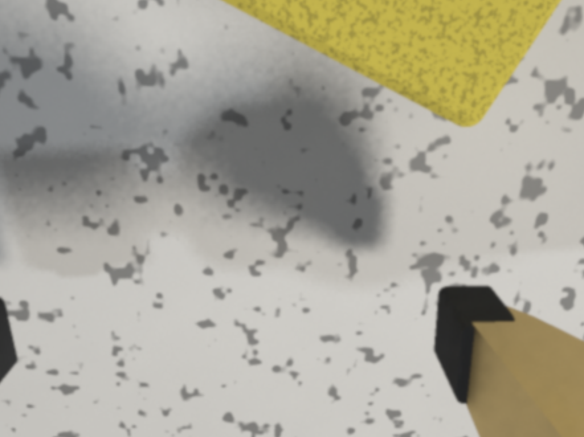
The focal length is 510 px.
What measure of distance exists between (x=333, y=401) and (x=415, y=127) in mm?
87

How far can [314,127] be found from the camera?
0.393ft

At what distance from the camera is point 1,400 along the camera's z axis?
152 millimetres

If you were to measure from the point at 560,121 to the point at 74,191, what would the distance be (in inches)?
4.69

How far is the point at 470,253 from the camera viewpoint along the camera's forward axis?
0.136 m

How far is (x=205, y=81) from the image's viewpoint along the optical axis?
4.49 inches

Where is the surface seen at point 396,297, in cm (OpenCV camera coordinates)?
(2.9, 2.1, 14.1)

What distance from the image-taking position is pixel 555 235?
13.5 cm

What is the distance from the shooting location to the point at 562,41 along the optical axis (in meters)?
0.113

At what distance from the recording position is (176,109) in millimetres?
117

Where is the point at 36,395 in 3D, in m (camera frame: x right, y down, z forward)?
(-0.076, 0.052, 0.151)

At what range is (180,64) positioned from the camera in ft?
0.368

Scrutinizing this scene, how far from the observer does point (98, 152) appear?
120mm

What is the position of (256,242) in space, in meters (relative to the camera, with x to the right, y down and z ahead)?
(-0.009, 0.006, 0.132)
